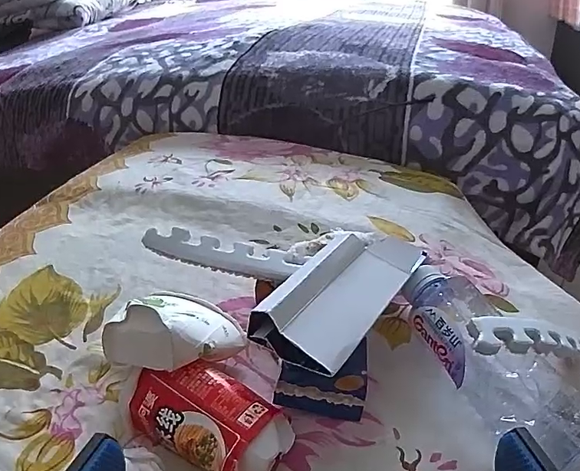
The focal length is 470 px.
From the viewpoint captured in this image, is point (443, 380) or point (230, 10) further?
point (230, 10)

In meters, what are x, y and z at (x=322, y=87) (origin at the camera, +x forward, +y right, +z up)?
(0.627, 0.043, 0.204)

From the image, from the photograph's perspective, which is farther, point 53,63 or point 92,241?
point 53,63

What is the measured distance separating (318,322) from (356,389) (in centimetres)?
5.0

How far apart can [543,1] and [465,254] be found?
235.5 cm

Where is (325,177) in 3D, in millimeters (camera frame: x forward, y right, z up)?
(532, 40, 66)

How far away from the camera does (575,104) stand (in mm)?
582

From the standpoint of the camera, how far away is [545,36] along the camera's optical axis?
212.3 centimetres

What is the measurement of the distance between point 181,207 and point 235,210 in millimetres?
60

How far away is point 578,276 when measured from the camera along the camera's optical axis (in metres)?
0.809

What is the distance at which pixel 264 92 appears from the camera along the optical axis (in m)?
0.646

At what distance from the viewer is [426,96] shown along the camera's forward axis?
1.953 ft

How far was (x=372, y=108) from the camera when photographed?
2.002 ft

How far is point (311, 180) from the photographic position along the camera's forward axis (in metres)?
0.522

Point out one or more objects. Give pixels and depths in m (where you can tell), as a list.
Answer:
- dark blue box [328, 384]
- crumpled white bag [167, 331]: 0.249 m
- folded card sleeve [336, 300]: 0.290 m
- clear plastic bottle [505, 377]
- crushed red noodle cup [205, 415]: 0.239 m

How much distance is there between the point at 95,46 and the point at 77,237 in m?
0.769

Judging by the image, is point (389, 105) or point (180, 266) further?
point (389, 105)

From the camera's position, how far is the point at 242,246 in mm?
368
